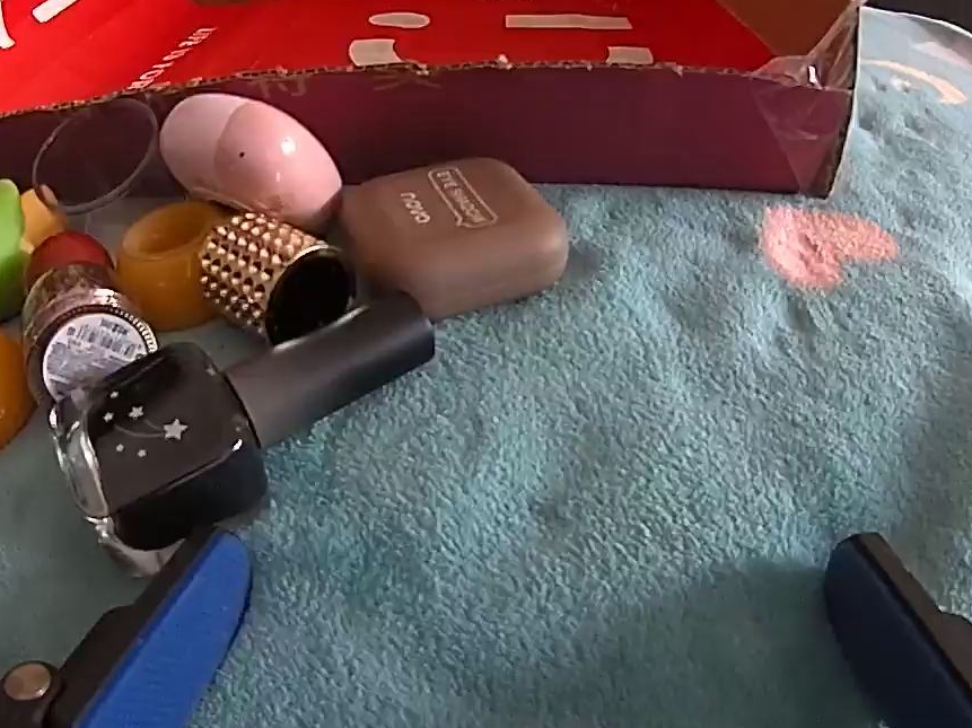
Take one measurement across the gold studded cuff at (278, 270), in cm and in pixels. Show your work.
Actual span ≈ 2.3 cm
Edges: (247, 329), (300, 230)
Span in the image = √((300 - 247)² + (329 - 230)²) = 112 px
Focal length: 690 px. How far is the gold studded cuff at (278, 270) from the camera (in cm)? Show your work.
Distance = focal length · actual span / span in the image = 690 · 2.3 / 112 = 14.2 cm
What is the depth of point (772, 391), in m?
0.140
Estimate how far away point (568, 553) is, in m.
0.109
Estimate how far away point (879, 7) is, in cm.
129.6
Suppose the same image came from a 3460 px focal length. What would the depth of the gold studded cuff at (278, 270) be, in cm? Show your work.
Distance = focal length · actual span / span in the image = 3460 · 2.3 / 112 = 71.1 cm
